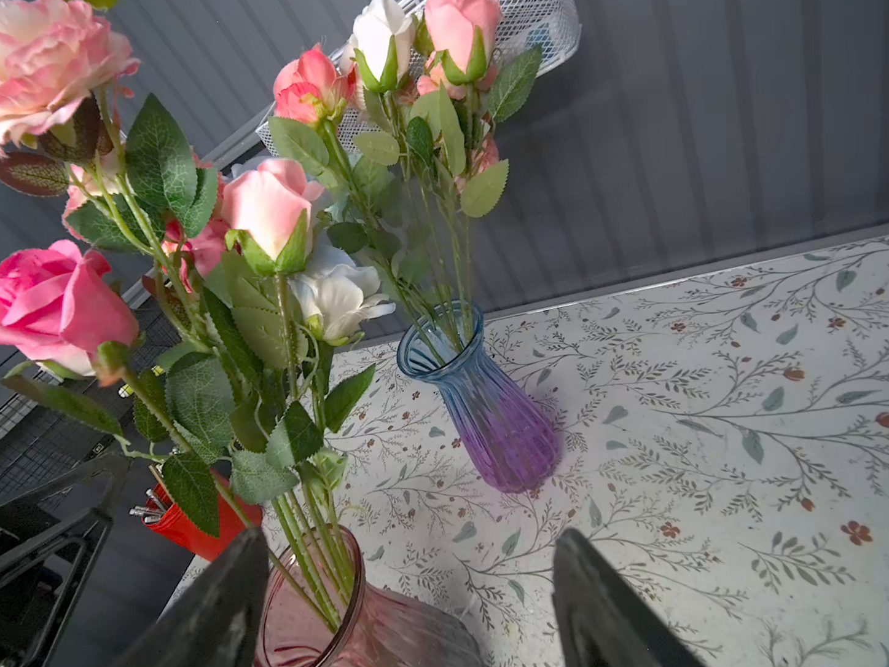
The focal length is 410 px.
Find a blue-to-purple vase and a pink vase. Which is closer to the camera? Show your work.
Blue-to-purple vase: at (507, 434), depth ≈ 44.8 cm
Pink vase: at (400, 646), depth ≈ 32.5 cm
Depths: 32.5 < 44.8
Closer: pink vase
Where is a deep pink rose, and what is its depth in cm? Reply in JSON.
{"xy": [52, 311], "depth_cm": 19.3}
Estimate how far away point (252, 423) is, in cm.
23.9
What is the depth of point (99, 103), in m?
0.188
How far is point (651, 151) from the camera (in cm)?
52.9
